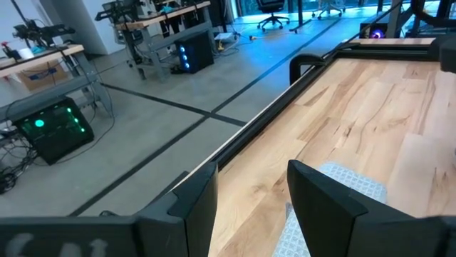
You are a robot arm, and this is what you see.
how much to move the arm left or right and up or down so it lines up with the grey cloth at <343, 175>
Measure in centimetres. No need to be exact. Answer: right 14, then down 10
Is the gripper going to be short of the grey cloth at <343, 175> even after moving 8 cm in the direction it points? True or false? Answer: True.
